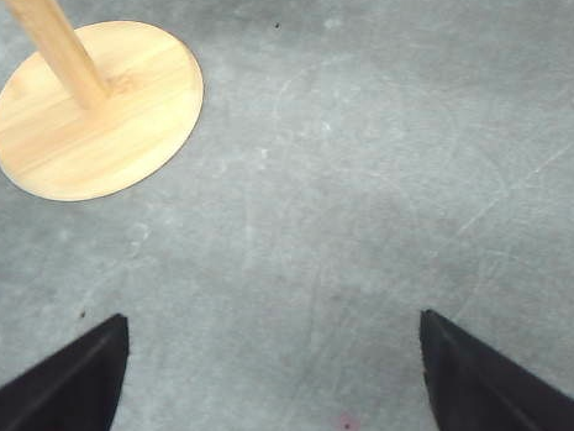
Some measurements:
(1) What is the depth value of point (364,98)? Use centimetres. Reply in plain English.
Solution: Point (364,98) sits 36 cm from the camera.
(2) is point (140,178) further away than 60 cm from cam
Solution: No
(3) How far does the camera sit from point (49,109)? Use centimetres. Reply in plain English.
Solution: From where the picture was taken, point (49,109) is about 37 cm away.
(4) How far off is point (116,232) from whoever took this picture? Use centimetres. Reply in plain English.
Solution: In this image, the depth of point (116,232) is roughly 34 cm.
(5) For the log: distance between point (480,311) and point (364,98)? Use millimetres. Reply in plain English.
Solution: Measured point to point, point (480,311) and point (364,98) are 152 mm apart.
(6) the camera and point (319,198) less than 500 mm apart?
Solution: Yes
